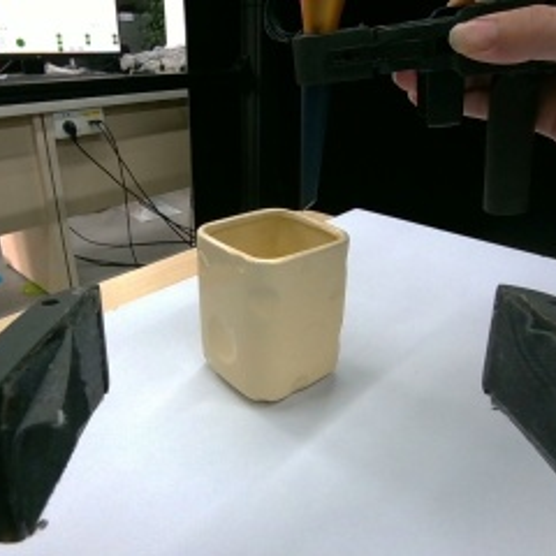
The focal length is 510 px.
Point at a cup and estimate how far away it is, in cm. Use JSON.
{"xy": [272, 304], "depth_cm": 30.5}
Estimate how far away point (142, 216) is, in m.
2.433
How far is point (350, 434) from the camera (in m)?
0.324
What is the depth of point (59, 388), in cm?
7.9
